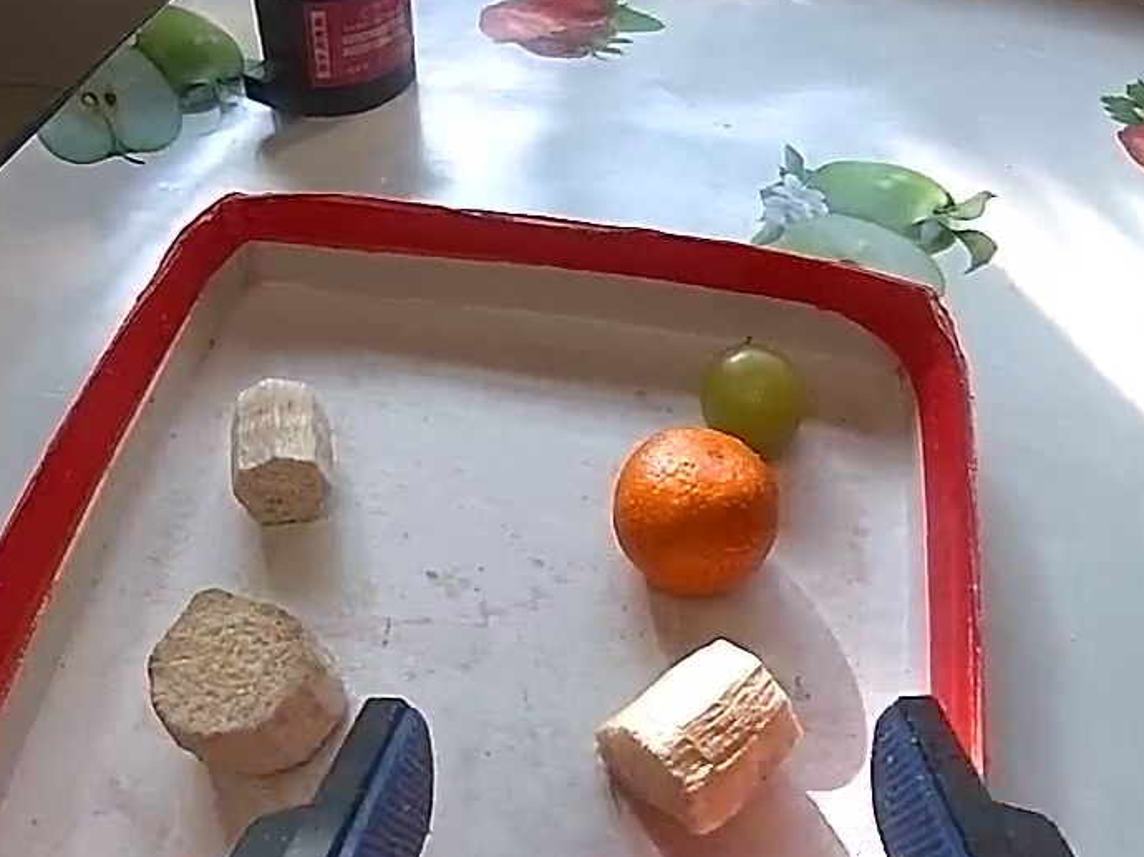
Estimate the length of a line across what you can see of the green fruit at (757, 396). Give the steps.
True size ≈ 2.6 cm
Endpoints: (709, 368), (801, 423)
Size in the image = √((801 − 709)² + (423 − 368)²) = 107 px
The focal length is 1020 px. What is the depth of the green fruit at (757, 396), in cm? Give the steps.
Depth = focal length × true size / size in the image = 1020 × 2.6 / 107 = 24.8 cm
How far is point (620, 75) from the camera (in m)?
0.37
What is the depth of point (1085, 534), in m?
0.25
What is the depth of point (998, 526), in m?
0.25
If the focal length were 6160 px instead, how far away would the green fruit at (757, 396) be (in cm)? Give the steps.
Depth = focal length × true size / size in the image = 6160 × 2.6 / 107 = 149.7 cm
